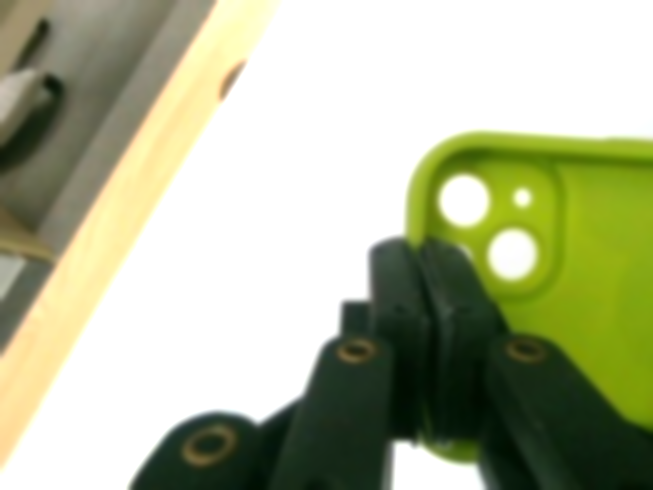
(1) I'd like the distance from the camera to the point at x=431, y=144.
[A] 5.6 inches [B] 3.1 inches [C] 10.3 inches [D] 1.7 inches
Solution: [C] 10.3 inches
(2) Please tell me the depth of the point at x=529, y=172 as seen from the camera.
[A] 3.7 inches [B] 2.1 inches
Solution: [A] 3.7 inches
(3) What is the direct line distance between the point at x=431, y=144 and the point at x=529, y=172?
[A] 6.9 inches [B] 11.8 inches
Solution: [A] 6.9 inches
